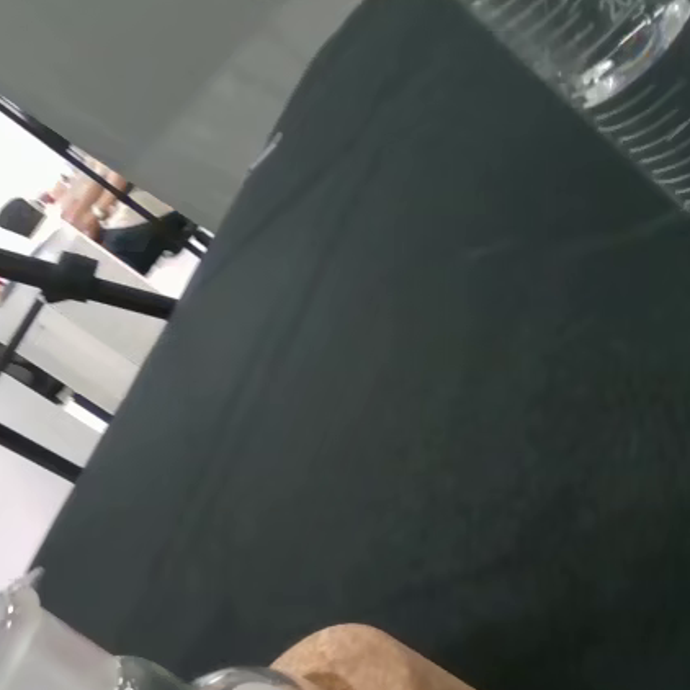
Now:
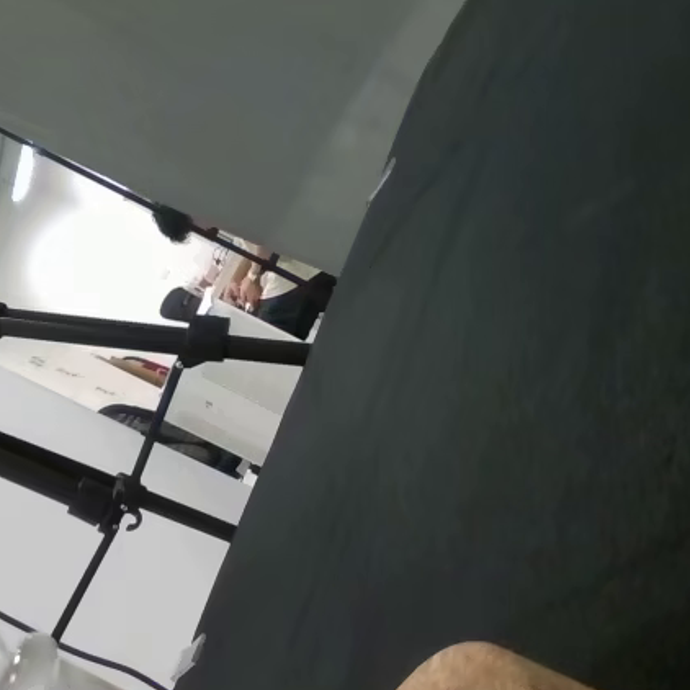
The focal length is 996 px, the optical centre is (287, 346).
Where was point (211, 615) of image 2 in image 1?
[51, 551]
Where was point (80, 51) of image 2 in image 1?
out of view
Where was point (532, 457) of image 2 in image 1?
[400, 464]
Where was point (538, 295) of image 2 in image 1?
[419, 319]
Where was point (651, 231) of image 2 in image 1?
[528, 291]
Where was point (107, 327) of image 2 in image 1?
out of view
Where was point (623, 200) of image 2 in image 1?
[506, 255]
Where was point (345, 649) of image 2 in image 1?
[201, 603]
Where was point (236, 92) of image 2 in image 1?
[119, 19]
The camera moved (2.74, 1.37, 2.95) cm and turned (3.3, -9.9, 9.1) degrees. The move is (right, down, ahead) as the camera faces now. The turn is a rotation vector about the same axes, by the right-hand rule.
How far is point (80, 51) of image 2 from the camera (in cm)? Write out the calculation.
Same point in image 1: out of view, so can't triangulate
Depth ~ 182.3 cm
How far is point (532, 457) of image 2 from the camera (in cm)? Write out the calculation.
Same point in image 1: (400, 464)
Lens distortion: small
Corrected for the turn = (400, 464) rotated by (-3.3, 9.9, -9.1) degrees = (604, 494)
Parallax in x = 604 - 532 = 72 px
Pixels from centre = 604 - 287 = 317 px
Depth = (focal length * move right - pixels from centre * move ahead) / parallax = (996 * 2.74 - 317 * 2.95) / 72 = (2729.04 - 935.15) / 72 = 1793.89 / 72 = 24.9 cm
